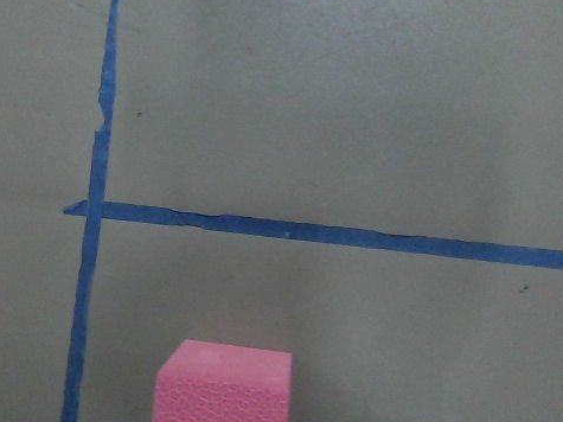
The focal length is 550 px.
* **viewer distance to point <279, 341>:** 31 centimeters
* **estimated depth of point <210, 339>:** 31 centimeters
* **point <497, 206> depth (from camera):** 31 centimeters
